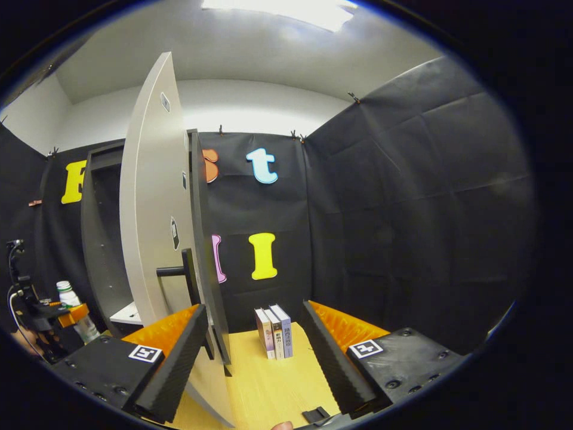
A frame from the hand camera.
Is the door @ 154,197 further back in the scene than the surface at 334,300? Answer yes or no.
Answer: no
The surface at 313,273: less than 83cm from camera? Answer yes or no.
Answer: no
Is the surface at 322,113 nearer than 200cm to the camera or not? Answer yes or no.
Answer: yes
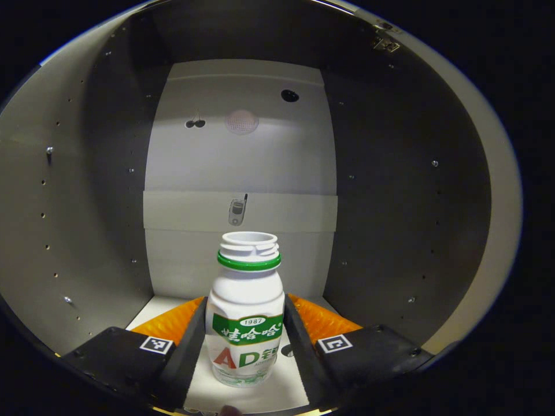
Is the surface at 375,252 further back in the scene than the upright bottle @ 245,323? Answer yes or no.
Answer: yes
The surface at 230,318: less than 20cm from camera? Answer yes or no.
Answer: yes
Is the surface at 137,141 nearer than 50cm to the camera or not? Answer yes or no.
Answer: yes
